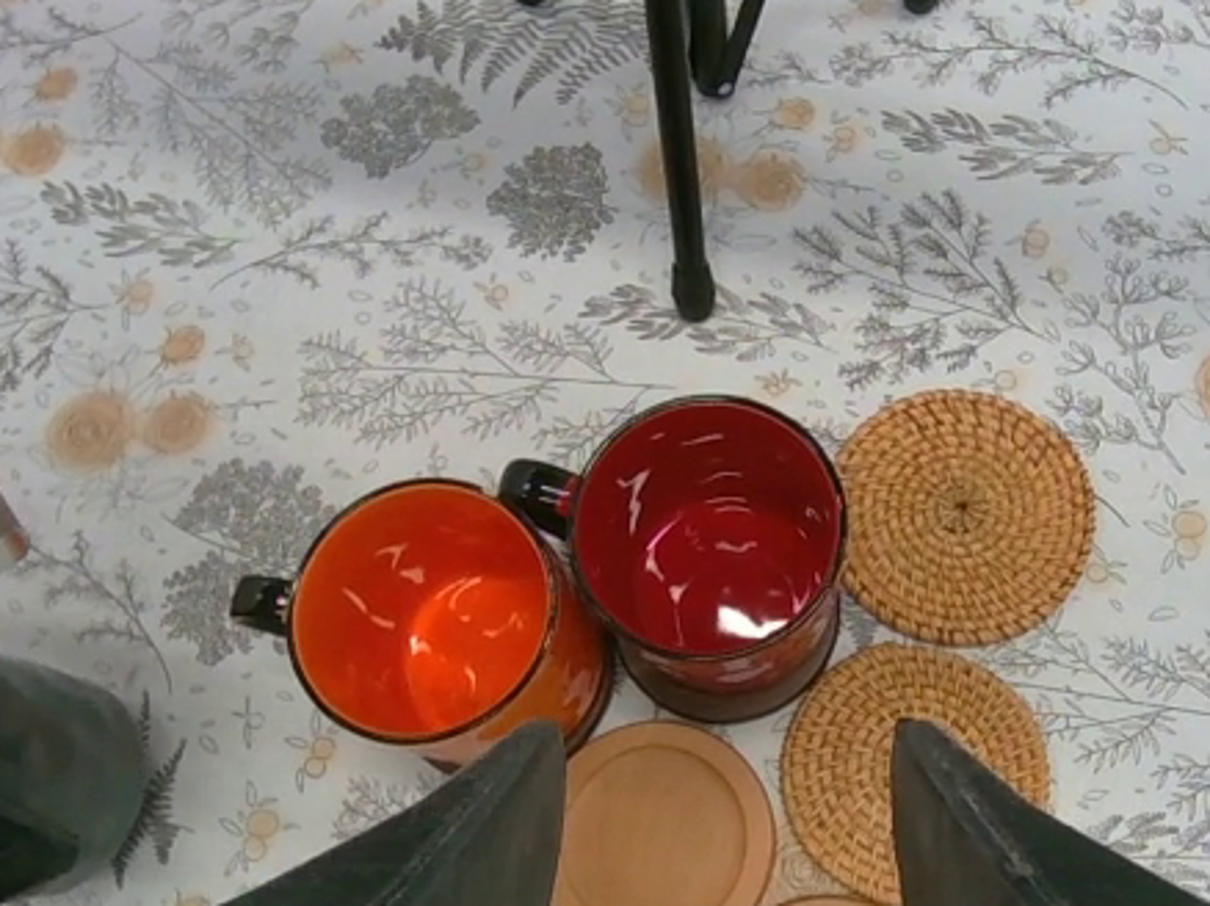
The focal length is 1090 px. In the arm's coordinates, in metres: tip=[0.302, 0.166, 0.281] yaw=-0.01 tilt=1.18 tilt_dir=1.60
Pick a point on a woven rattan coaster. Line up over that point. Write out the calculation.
Woven rattan coaster: at (971, 498)
Where the gripper would land: (797, 877)
Gap right in the picture ~ 0.071 m
Gap up in the picture ~ 0.146 m
Picture right, in the arm's axes = (cos(yaw), sin(yaw)) = (cos(-0.01), sin(-0.01)) = (1.000, -0.010)
Picture up, in the arm's axes = (-sin(yaw), cos(yaw)) = (0.010, 1.000)
Move = gap right * picture right + gap up * picture up = 0.071 * (1.000, -0.010) + 0.146 * (0.010, 1.000) = (0.072, 0.145) m
Target = tip + move = (0.302, 0.166) + (0.072, 0.145) = (0.374, 0.311) m
Length of the move = sqrt(0.072**2 + 0.145**2) = 0.162 m
Lined up already (within 0.02 m)? 0.162 >= 0.02, so no
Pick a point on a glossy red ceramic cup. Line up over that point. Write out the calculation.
Glossy red ceramic cup: at (700, 523)
Where the gripper would land: (797, 877)
Gap right in the picture ~ -0.035 m
Gap up in the picture ~ 0.131 m
Picture right, in the arm's axes = (cos(yaw), sin(yaw)) = (cos(-0.01), sin(-0.01)) = (1.000, -0.010)
Picture up, in the arm's axes = (-sin(yaw), cos(yaw)) = (0.010, 1.000)
Move = gap right * picture right + gap up * picture up = -0.035 * (1.000, -0.010) + 0.131 * (0.010, 1.000) = (-0.034, 0.131) m
Target = tip + move = (0.302, 0.166) + (-0.034, 0.131) = (0.268, 0.297) m
Length of the move = sqrt((-0.034)**2 + 0.131**2) = 0.135 m
Lined up already (within 0.02 m)? 0.135 >= 0.02, so no
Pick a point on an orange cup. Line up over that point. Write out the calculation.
Orange cup: at (437, 628)
Where the gripper would land: (797, 877)
Gap right in the picture ~ -0.138 m
Gap up in the picture ~ 0.093 m
Picture right, in the arm's axes = (cos(yaw), sin(yaw)) = (cos(-0.01), sin(-0.01)) = (1.000, -0.010)
Picture up, in the arm's axes = (-sin(yaw), cos(yaw)) = (0.010, 1.000)
Move = gap right * picture right + gap up * picture up = -0.138 * (1.000, -0.010) + 0.093 * (0.010, 1.000) = (-0.137, 0.094) m
Target = tip + move = (0.302, 0.166) + (-0.137, 0.094) = (0.165, 0.260) m
Length of the move = sqrt((-0.137)**2 + 0.094**2) = 0.166 m
Lined up already (within 0.02 m)? 0.166 >= 0.02, so no
